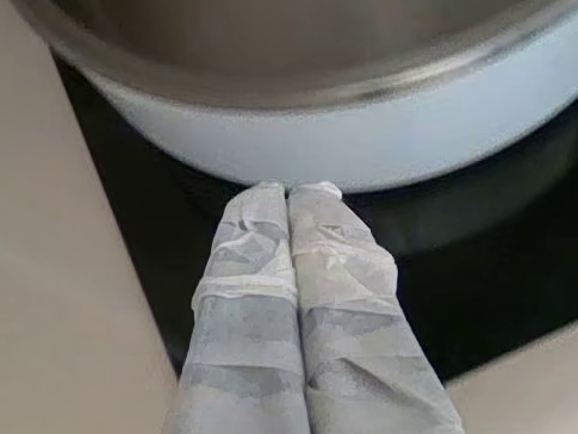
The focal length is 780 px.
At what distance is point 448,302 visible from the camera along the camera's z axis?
362 millimetres

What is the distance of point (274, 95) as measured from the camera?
11.86 inches

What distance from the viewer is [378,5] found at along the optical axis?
41.7 cm

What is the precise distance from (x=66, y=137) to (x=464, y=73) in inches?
9.63

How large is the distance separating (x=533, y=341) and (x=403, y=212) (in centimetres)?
8.4

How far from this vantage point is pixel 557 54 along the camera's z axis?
30.3 cm

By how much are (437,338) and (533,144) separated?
0.103 metres

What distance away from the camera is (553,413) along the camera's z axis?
1.104 ft

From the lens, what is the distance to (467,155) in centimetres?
35.2

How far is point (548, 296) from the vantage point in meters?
0.354

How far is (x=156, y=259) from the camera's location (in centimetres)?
39.9

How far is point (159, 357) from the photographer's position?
382 millimetres

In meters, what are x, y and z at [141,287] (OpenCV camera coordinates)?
(-0.078, 0.037, 0.397)

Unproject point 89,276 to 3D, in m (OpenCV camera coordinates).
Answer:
(-0.107, 0.032, 0.406)

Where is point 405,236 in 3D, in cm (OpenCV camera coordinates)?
(5.5, 1.0, 37.7)

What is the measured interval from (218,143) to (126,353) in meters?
0.122
